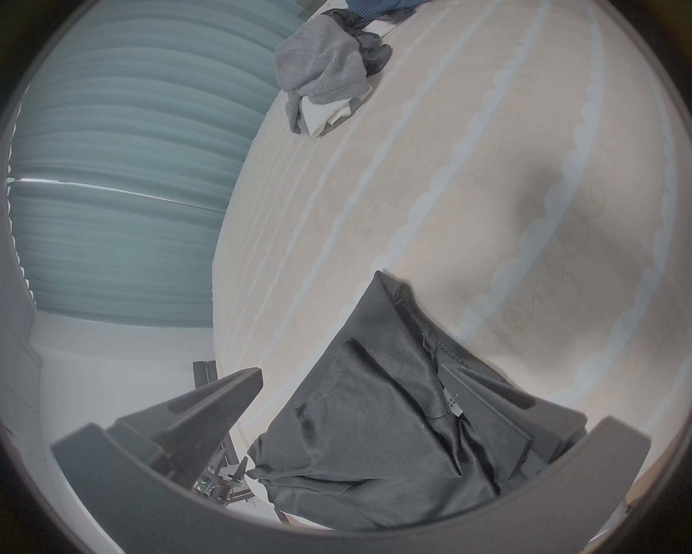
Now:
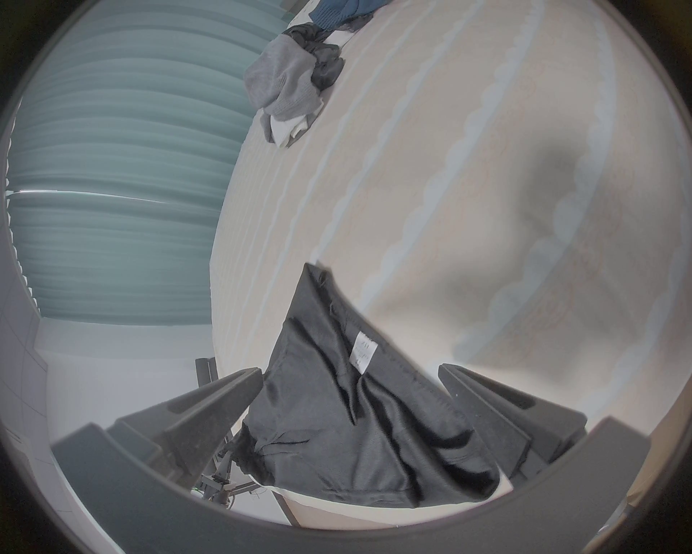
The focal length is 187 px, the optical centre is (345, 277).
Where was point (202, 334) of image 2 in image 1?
[200, 337]
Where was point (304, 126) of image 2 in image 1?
[347, 111]
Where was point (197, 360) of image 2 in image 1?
[195, 363]
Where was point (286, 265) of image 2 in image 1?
[328, 275]
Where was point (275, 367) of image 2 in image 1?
[314, 401]
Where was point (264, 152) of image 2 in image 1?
[285, 143]
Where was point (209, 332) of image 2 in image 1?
[209, 336]
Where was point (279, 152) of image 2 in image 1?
[309, 142]
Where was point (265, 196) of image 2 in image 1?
[288, 191]
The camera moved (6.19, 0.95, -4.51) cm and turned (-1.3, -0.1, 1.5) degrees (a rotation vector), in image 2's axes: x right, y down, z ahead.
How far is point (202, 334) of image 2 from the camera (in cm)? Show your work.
Same point in image 1: (200, 337)
Lens distortion: too large to triangulate
Depth by eye ≈ 200.8 cm
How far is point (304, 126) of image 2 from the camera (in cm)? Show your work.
Same point in image 1: (347, 111)
Lens distortion: too large to triangulate
Depth by eye ≈ 23.9 cm
